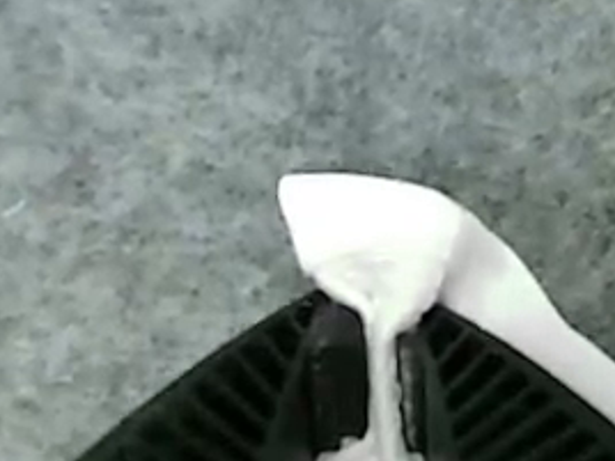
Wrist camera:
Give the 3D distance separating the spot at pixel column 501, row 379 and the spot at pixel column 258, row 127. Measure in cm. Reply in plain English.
That's roughly 3.8 cm.

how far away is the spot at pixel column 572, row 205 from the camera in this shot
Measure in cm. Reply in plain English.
Estimated at 11.8 cm.

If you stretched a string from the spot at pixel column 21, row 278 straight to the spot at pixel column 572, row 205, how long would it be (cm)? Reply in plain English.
It comes to 6.2 cm.

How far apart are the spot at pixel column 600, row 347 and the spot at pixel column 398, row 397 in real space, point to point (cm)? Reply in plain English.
Roughly 2.5 cm in a straight line.

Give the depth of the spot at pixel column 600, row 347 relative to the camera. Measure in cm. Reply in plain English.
Roughly 12.4 cm.

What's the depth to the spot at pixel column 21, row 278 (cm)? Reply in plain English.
About 12.0 cm from the camera.

